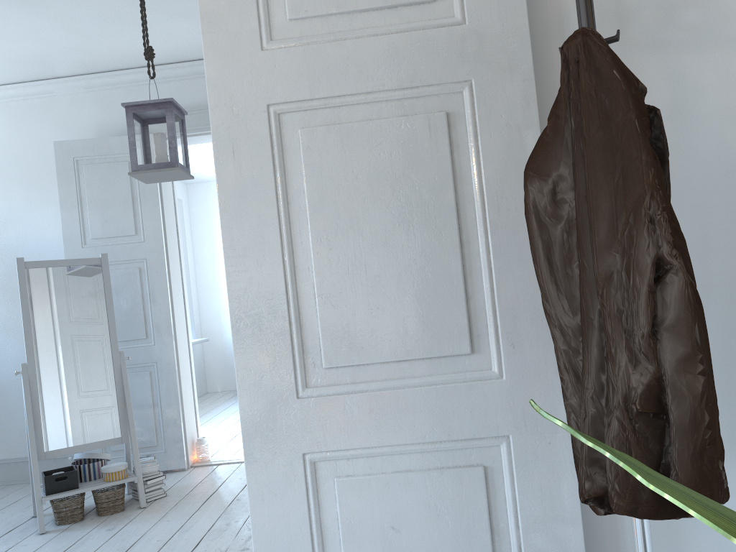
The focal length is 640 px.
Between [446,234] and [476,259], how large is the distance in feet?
0.26

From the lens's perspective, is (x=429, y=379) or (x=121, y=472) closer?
(x=429, y=379)

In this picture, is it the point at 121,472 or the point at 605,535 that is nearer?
the point at 605,535

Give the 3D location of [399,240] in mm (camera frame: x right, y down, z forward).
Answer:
(65, -96, 1290)

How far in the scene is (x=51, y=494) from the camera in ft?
11.3

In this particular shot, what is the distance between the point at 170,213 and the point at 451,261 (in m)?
3.73

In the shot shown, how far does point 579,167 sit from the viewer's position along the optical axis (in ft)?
3.10

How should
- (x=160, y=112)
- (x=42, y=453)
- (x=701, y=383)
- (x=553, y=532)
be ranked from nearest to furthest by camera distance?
(x=701, y=383)
(x=553, y=532)
(x=160, y=112)
(x=42, y=453)

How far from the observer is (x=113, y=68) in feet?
14.4

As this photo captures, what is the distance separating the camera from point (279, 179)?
131 cm

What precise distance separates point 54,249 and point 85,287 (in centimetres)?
100

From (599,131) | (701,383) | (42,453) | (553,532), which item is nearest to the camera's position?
(701,383)

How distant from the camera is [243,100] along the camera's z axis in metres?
1.31

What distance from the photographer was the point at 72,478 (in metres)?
3.52

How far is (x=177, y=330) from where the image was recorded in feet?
14.8

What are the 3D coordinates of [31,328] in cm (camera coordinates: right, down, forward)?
(-189, 23, 359)

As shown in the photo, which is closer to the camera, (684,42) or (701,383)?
(701,383)

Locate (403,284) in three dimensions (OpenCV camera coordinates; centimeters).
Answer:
(7, -1, 129)

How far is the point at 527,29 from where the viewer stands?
1276 millimetres

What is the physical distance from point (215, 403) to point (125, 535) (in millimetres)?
4281

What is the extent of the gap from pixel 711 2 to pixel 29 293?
355cm

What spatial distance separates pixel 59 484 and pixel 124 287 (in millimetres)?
1403

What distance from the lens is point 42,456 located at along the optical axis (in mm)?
3514
